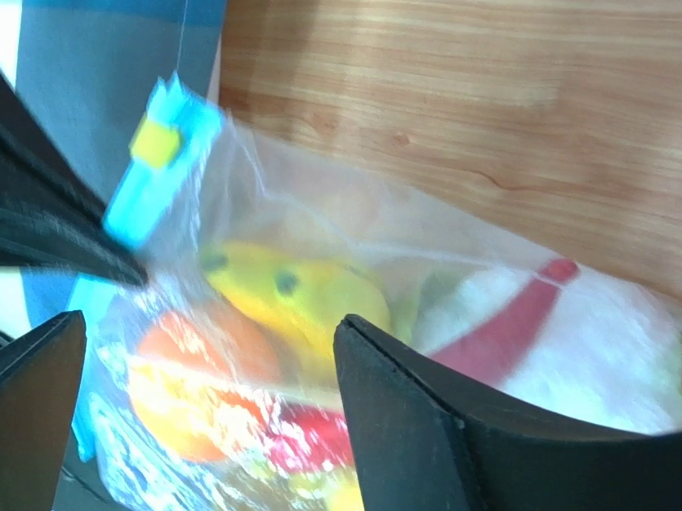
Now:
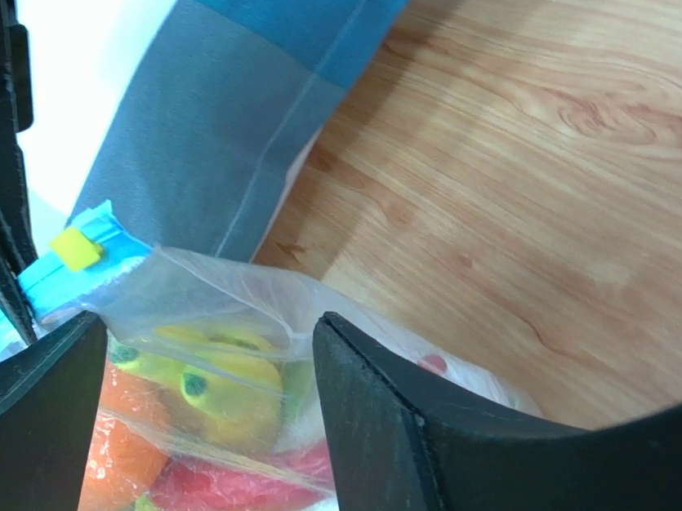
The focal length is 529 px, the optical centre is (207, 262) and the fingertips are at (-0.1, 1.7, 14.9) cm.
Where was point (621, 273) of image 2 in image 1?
[546, 88]
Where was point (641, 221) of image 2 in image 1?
[546, 31]
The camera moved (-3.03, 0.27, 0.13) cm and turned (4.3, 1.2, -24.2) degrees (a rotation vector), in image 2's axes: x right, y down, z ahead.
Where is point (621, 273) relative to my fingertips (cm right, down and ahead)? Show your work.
Match in image 1: (546, 88)
Lens distortion: small
With the camera's turn undone = (546, 88) rotated by (-4.3, -1.2, 24.2) degrees = (559, 279)
Disparity in x = 559 - 621 = -62 px
Pixels from centre = 559 - 207 = 352 px
Depth = (focal length · move right - pixels from centre · move ahead) / disparity = (529 · (-3.03) - 352 · 0.13) / (-62) = (-1602.87 - 45.76) / (-62) = -1648.63 / (-62) = 26.6 cm
Right of the camera ≈ 21.1 cm
Down from the camera ≈ 0.5 cm
From the fingertips = (right, down, depth) - fingertips = (21.1, 0.5, 26.6) - (-0.1, 1.7, 14.9) = (21.2, -1.2, 11.7) cm
Would the fingertips close on that exact spot? no
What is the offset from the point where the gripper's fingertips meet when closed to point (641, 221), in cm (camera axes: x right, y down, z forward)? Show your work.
Match in image 1: (546, 31)
Lens distortion: small
With the camera's turn undone = (546, 31) rotated by (-4.3, -1.2, 24.2) degrees = (579, 228)
Disparity in x = 579 - 641 = -62 px
Pixels from centre = 579 - 207 = 372 px
Depth = (focal length · move right - pixels from centre · move ahead) / disparity = (529 · (-3.03) - 372 · 0.13) / (-62) = (-1602.87 - 48.36) / (-62) = -1651.23 / (-62) = 26.6 cm
Right of the camera ≈ 22.1 cm
Down from the camera ≈ -2.1 cm
From the fingertips = (right, down, depth) - fingertips = (22.1, -2.1, 26.6) - (-0.1, 1.7, 14.9) = (22.2, -3.8, 11.7) cm
Would the fingertips close on that exact spot? no
